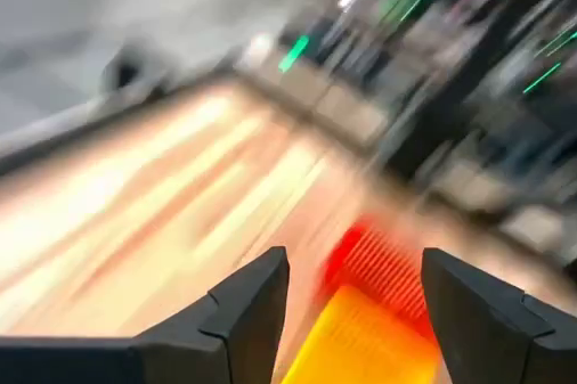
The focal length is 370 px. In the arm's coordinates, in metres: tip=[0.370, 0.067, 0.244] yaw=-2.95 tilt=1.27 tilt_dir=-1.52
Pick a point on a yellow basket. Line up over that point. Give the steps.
Yellow basket: at (359, 348)
Going straight down, the gripper lands: below the picture
Offset right in the picture ~ 0.124 m
Offset up in the picture ~ 0.121 m
Picture right, in the arm's axes = (cos(yaw), sin(yaw)) = (cos(-2.95), sin(-2.95)) = (-0.982, -0.190)
Picture up, in the arm's axes = (-sin(yaw), cos(yaw)) = (0.190, -0.982)
Move = offset right * picture right + offset up * picture up = 0.124 * (-0.982, -0.190) + 0.121 * (0.190, -0.982) = (-0.099, -0.142) m
New position = tip + move = (0.370, 0.067) + (-0.099, -0.142) = (0.271, -0.075) m
Distance to move = sqrt((-0.099)**2 + (-0.142)**2) = 0.173 m
Already lined up (within 0.02 m)? 0.173 >= 0.02, so no
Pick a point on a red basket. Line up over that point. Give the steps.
Red basket: at (375, 268)
Going straight down, the gripper lands: below the picture
Offset right in the picture ~ 0.154 m
Offset up in the picture ~ 0.234 m
Picture right, in the arm's axes = (cos(yaw), sin(yaw)) = (cos(-2.95), sin(-2.95)) = (-0.982, -0.190)
Picture up, in the arm's axes = (-sin(yaw), cos(yaw)) = (0.190, -0.982)
Move = offset right * picture right + offset up * picture up = 0.154 * (-0.982, -0.190) + 0.234 * (0.190, -0.982) = (-0.107, -0.259) m
New position = tip + move = (0.370, 0.067) + (-0.107, -0.259) = (0.263, -0.192) m
Distance to move = sqrt((-0.107)**2 + (-0.259)**2) = 0.280 m
Already lined up (within 0.02 m)? 0.280 >= 0.02, so no
